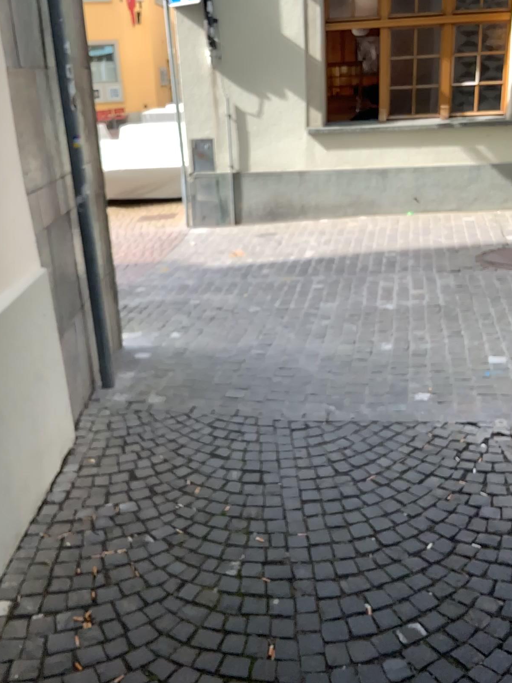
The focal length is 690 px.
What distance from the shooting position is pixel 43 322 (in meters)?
3.07

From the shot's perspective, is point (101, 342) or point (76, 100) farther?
point (101, 342)

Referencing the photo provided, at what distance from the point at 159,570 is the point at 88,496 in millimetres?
613

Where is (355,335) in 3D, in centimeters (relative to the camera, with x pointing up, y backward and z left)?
(4, -476, -69)

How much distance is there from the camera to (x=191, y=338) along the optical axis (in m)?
4.84

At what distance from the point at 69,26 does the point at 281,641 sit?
2.94 m

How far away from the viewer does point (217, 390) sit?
13.1 ft

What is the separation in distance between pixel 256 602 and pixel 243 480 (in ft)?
2.61

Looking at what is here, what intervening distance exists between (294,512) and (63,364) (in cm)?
140

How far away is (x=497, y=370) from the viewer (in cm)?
402

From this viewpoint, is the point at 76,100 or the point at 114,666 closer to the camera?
the point at 114,666

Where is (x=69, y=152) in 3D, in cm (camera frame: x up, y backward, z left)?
(99, -361, 98)

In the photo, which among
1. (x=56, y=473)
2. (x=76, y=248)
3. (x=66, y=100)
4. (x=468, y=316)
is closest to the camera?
(x=56, y=473)

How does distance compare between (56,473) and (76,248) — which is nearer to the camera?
(56,473)

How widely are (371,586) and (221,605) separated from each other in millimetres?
506

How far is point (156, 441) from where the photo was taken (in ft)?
11.1

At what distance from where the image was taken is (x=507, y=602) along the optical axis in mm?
2206

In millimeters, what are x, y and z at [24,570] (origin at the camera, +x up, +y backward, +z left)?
(-794, -2437, 803)

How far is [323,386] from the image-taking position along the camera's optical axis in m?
3.97

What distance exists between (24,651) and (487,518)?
1676 mm

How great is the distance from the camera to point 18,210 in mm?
2866

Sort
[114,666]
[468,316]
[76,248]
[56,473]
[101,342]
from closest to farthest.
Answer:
[114,666] → [56,473] → [76,248] → [101,342] → [468,316]

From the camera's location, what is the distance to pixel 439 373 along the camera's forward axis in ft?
13.2
